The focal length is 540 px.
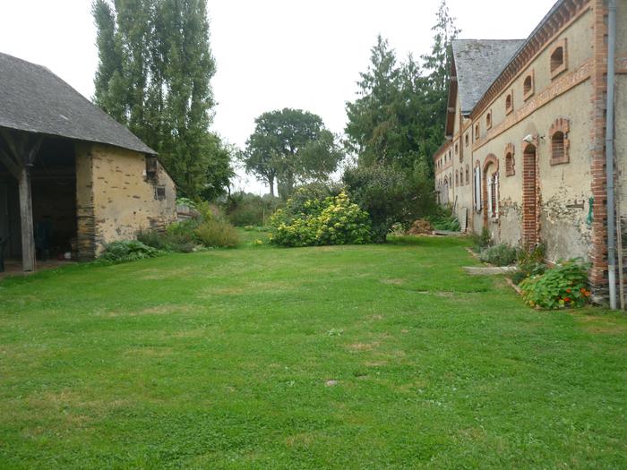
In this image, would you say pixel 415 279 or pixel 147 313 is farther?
pixel 415 279

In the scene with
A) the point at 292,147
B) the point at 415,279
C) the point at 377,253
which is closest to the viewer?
the point at 415,279

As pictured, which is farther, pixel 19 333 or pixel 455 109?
pixel 455 109

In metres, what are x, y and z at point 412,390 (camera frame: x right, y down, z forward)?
(0.91, 1.43, 4.91)

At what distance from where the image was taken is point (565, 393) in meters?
4.81

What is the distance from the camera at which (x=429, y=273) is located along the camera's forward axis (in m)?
12.1

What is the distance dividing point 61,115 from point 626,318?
47.7 feet

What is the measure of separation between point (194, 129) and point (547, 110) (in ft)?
64.0

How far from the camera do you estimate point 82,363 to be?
587cm

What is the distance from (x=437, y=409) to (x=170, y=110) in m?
24.9

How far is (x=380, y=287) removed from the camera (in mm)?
10492

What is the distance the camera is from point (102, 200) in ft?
53.2

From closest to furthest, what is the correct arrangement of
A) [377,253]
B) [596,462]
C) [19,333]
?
[596,462] < [19,333] < [377,253]

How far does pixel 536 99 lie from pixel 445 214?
17.2 meters

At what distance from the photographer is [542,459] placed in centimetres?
361

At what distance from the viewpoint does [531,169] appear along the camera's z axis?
41.7 feet

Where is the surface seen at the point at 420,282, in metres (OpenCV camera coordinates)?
(2.19, 0.97, 10.98)

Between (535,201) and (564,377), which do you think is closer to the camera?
(564,377)

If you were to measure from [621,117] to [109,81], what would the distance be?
24414 millimetres

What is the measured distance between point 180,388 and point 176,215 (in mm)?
17396

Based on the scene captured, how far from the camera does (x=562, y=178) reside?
10.0m

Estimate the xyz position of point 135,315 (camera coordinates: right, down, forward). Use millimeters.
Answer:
(-2818, 1278, 8492)

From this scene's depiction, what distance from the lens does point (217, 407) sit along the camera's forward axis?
14.9ft
